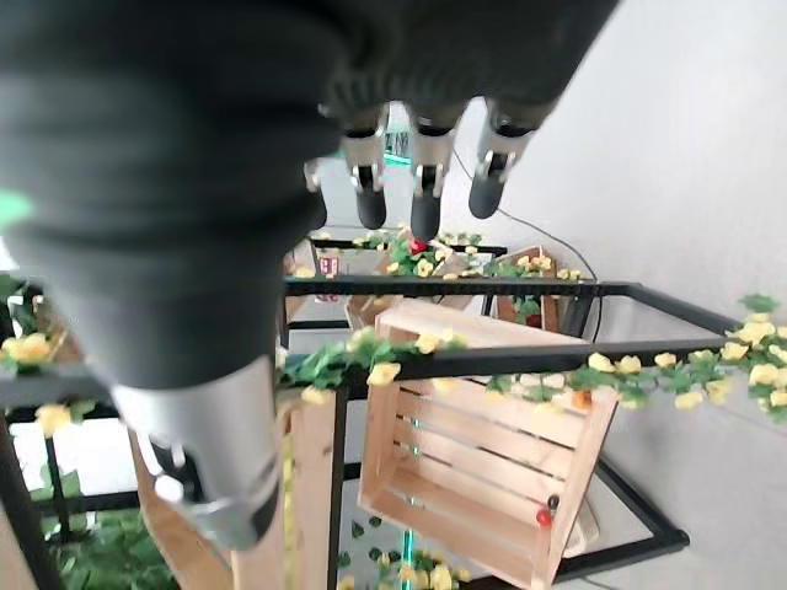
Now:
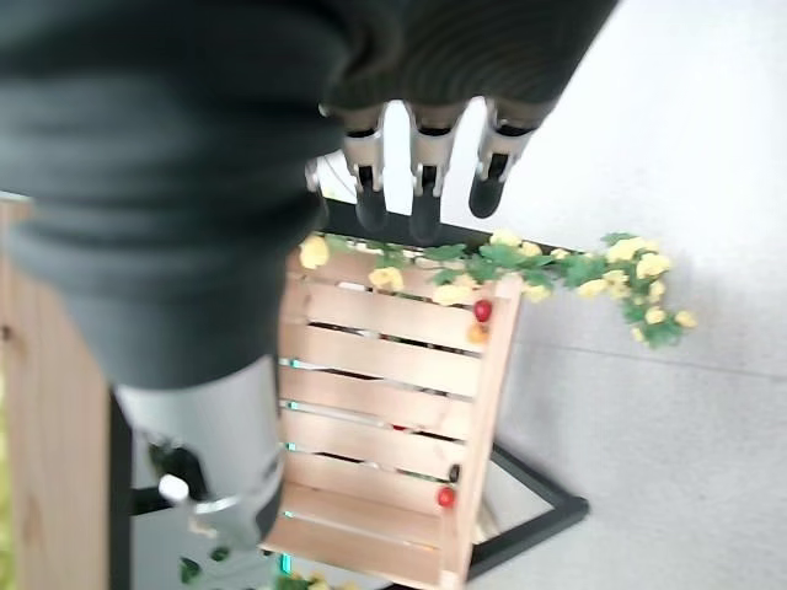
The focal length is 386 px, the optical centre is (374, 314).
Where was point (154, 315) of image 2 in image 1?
on the gripper
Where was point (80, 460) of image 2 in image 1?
[317, 512]
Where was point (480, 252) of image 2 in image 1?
[578, 369]
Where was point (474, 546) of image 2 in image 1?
[563, 560]
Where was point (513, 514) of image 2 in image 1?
[616, 525]
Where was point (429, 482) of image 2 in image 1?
[532, 503]
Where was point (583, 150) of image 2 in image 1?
[739, 194]
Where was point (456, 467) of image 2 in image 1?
[555, 497]
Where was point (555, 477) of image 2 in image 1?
[661, 506]
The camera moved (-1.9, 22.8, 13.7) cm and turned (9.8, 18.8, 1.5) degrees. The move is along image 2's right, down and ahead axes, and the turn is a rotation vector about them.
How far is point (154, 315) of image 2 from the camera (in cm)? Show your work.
Same point in image 1: it moves with the camera, so can't triangulate
Depth by eye ≈ 6.5 cm
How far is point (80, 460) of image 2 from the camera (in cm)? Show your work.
Same point in image 1: (317, 512)
Lens distortion: small
Corrected for the turn = (317, 512) rotated by (-9.8, -18.8, -1.5) degrees = (166, 640)
Parallax in y = 640 - 460 = 180 px
Pixels from centre = 640 - 314 = 326 px
Depth = (focal length * move down - pixels from centre * move ahead) / parallax = (386 * 22.8 - 326 * 13.7) / 180 = (8800.8 - 4466.2) / 180 = 4334.6 / 180 = 24.1 cm
